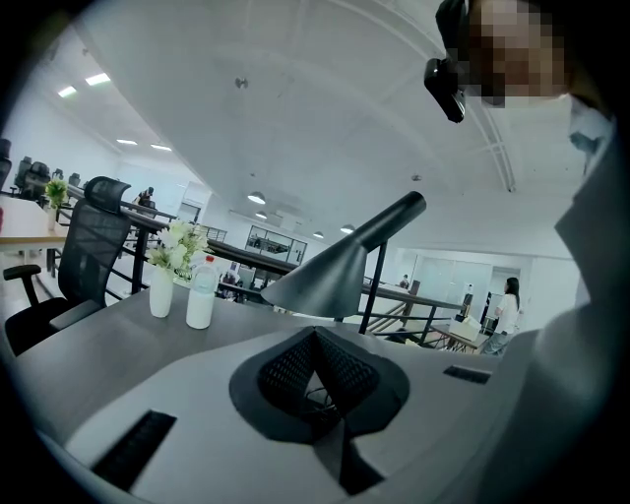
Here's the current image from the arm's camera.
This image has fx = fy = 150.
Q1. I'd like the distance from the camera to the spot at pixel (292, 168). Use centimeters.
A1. Somewhere near 368.4 cm.

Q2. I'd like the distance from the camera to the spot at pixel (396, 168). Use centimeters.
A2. Somewhere near 280.2 cm.

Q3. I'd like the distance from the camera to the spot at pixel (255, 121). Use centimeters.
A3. Somewhere near 231.4 cm.

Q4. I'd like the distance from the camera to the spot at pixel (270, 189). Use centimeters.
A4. Somewhere near 483.1 cm.

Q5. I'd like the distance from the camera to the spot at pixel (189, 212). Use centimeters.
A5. Somewhere near 399.9 cm.

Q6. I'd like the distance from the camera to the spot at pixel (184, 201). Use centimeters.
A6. Somewhere near 387.9 cm.

